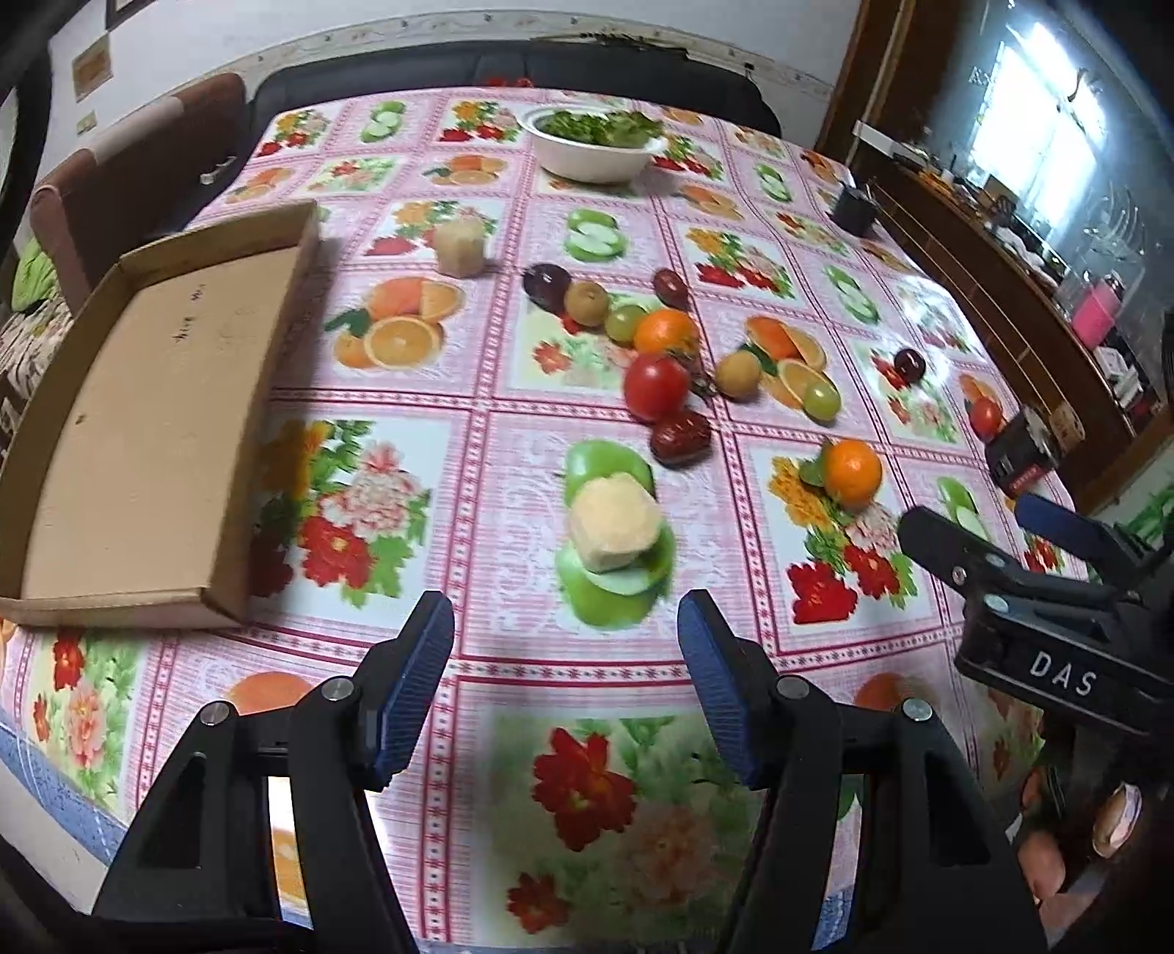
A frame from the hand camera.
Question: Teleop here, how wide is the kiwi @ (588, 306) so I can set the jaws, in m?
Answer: Probably around 0.025 m.

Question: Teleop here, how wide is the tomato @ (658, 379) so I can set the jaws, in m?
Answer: Probably around 0.030 m.

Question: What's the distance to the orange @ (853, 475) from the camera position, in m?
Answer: Looks like 0.183 m.

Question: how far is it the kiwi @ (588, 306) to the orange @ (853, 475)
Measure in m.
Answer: 0.163 m or so.

